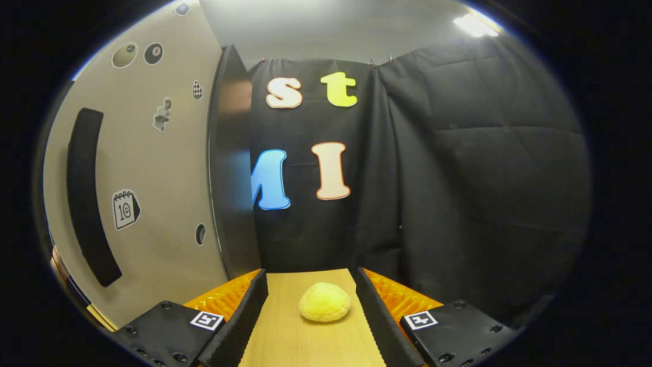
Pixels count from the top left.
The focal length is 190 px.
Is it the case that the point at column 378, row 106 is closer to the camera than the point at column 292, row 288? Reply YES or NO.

NO

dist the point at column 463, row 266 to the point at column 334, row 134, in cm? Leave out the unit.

92.5

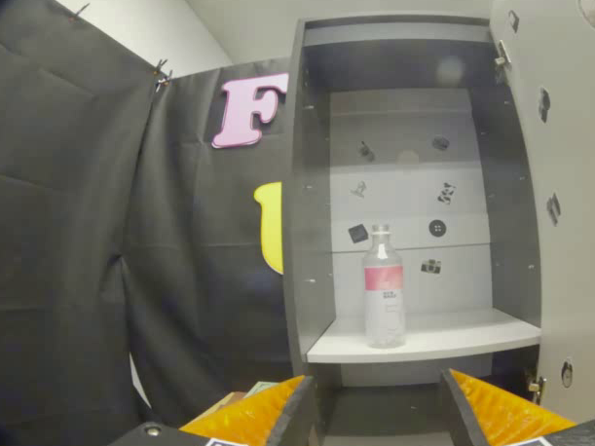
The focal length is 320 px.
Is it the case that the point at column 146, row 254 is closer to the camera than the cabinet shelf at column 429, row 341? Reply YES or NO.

NO

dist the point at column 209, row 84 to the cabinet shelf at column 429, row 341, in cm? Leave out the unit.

129.3

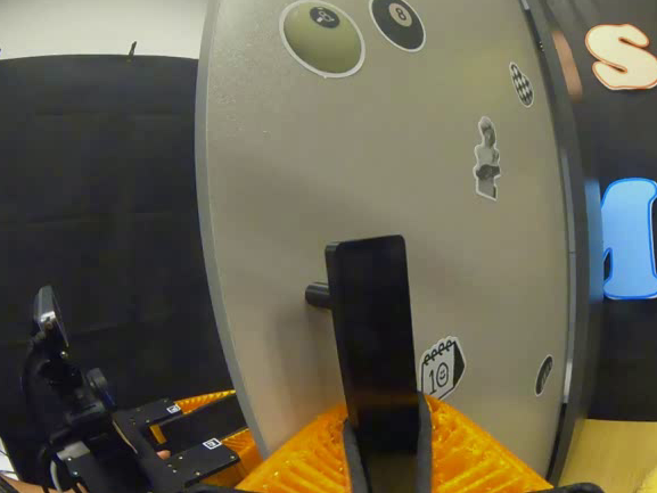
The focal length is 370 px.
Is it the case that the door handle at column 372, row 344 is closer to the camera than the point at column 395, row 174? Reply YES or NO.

YES

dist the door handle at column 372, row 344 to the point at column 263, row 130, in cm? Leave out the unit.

9.0

